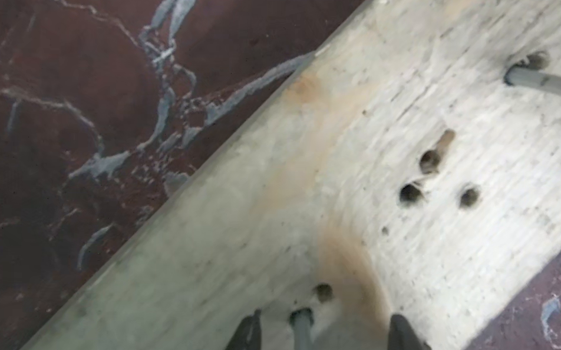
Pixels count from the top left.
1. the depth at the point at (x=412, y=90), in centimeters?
about 9.2 centimeters
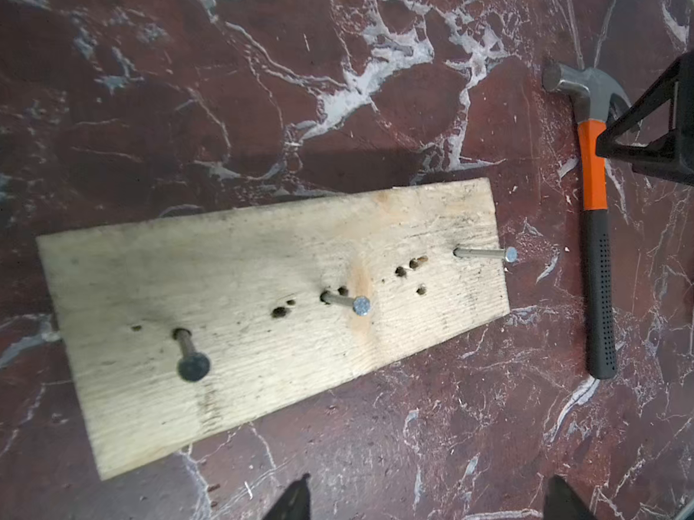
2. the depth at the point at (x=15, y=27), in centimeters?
about 18.3 centimeters
